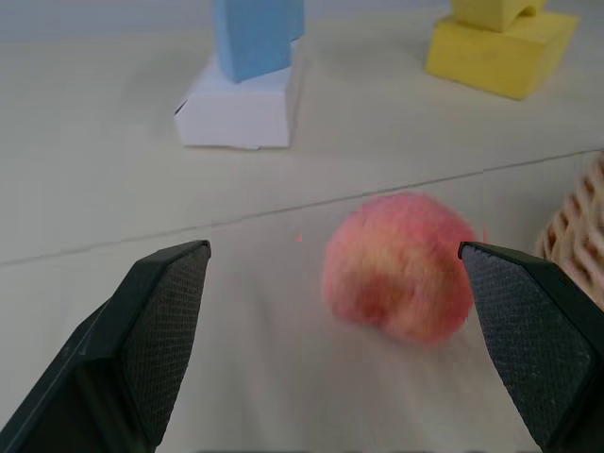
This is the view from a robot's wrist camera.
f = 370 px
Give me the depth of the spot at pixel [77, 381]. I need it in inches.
It's 2.2 in away.

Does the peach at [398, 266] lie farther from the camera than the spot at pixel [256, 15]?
no

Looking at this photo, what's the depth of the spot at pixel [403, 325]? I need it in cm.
The spot at pixel [403, 325] sits about 14.0 cm away.

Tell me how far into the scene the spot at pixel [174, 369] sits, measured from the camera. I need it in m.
It's roughly 0.076 m from the lens.

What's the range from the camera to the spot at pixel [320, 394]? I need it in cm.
It's about 14.4 cm away.

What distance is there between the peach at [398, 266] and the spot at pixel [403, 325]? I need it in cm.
Close to 2.4 cm.

